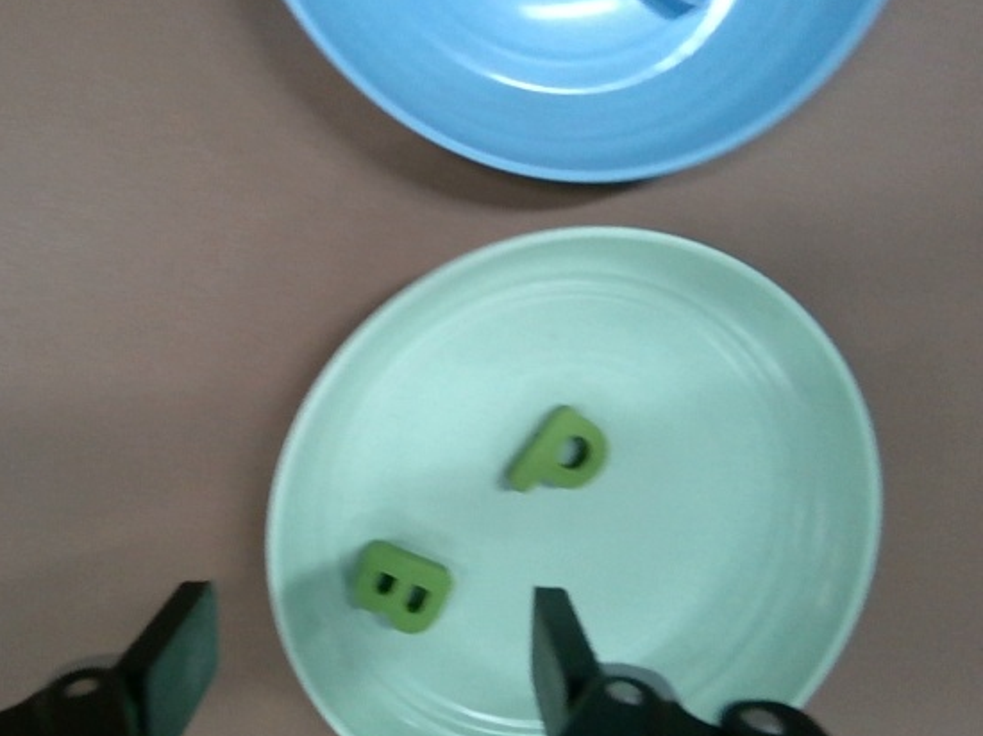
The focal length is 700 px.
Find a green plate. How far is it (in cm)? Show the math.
Position in the image: (717, 468)
Edges: (268, 582), (868, 412)
Span in the image = √((868 − 268)² + (582 − 412)²) = 624 px
Real span ≈ 19.3 cm
Distance from the camera = focal length × real span ÷ span in the image = 700 × 19.3 ÷ 624 = 21.7 cm
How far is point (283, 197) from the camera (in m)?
0.215
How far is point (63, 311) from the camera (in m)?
0.213
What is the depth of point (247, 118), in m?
0.210
